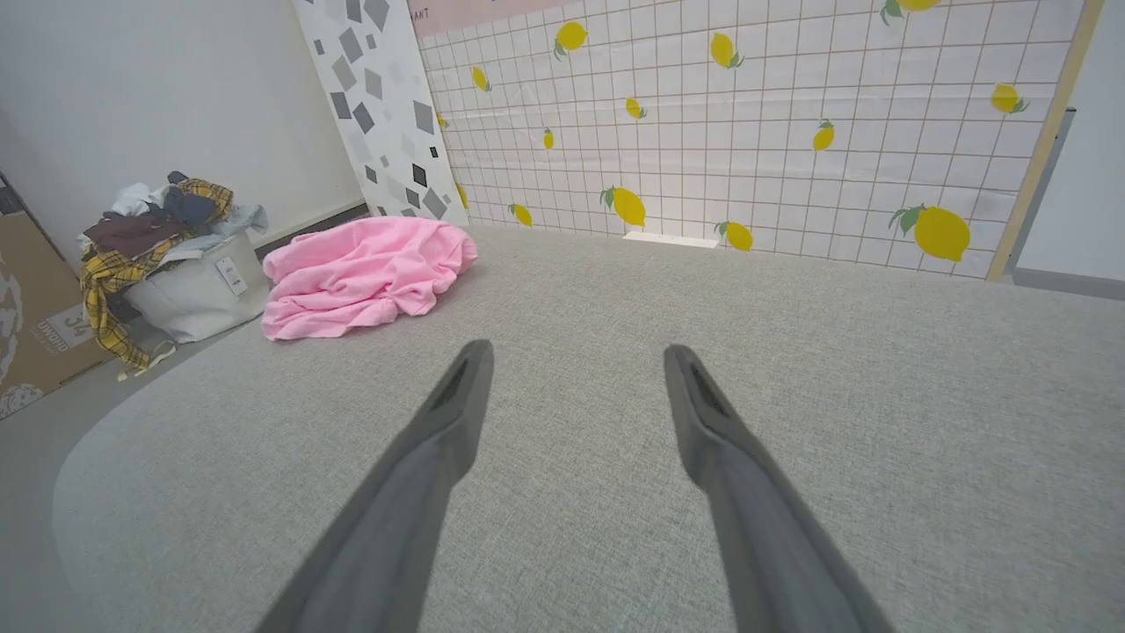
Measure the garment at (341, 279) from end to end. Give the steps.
Real size ≈ 19.6 cm
Edge pixels: (270, 298), (474, 246)
Size in pixels = √((474 - 270)² + (298 - 246)²) = 211 px
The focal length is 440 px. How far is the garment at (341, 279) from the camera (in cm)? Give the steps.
Distance from the camera = focal length × real size / size in pixels = 440 × 19.6 / 211 = 40.9 cm
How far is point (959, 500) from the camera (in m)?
0.17
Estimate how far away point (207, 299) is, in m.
1.20
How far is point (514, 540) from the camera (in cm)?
19.9
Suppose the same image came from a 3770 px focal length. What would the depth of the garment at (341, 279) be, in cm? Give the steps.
Distance from the camera = focal length × real size / size in pixels = 3770 × 19.6 / 211 = 350.2 cm
